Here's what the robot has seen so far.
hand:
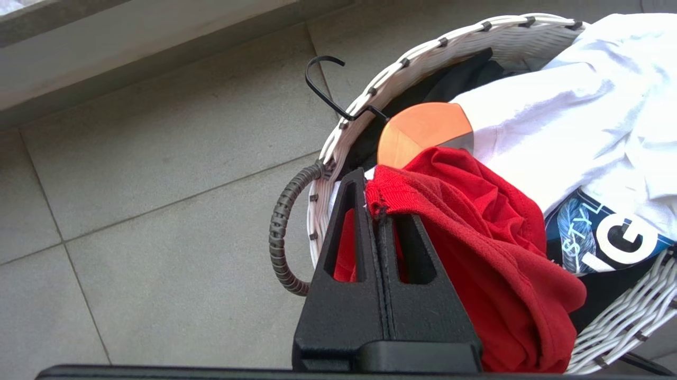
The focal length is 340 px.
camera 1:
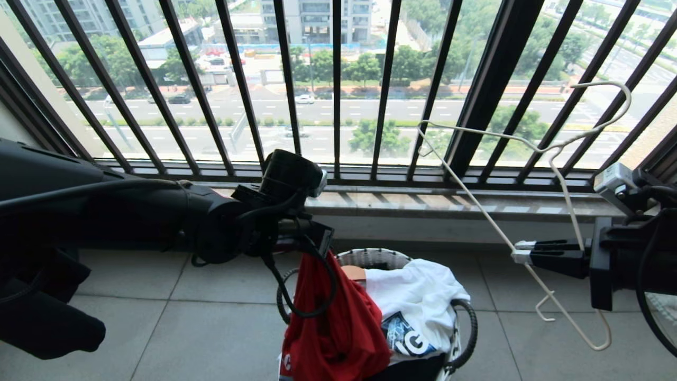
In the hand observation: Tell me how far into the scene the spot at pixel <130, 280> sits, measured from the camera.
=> about 70.3 centimetres
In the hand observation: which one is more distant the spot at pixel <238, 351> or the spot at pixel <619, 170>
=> the spot at pixel <238, 351>
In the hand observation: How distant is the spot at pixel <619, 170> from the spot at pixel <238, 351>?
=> about 71.7 centimetres
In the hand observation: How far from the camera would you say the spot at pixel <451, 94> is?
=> about 36.5 centimetres
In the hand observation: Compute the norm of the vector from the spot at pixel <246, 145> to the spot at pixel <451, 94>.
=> about 44.8 centimetres
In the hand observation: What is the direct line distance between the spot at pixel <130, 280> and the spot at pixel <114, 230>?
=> about 10.8 centimetres
